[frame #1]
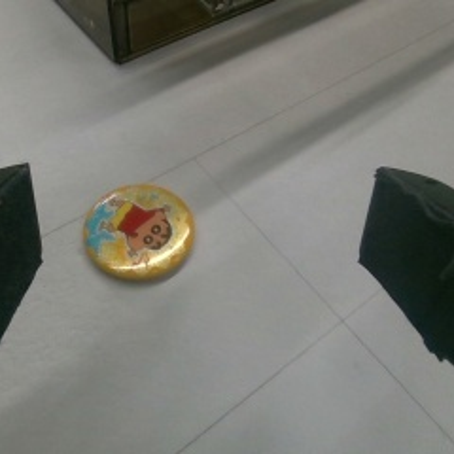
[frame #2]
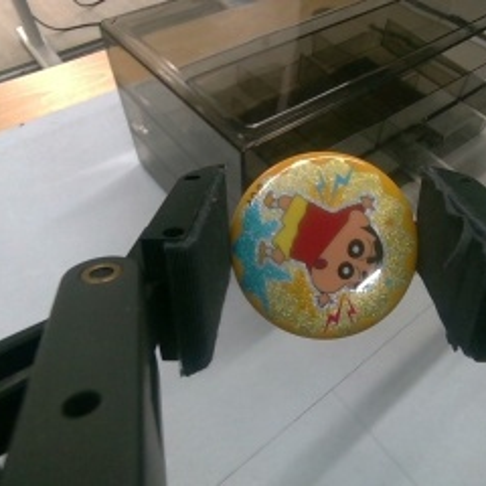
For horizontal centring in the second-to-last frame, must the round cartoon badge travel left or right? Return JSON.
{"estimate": "right"}
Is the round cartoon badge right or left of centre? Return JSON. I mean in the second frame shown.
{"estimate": "right"}
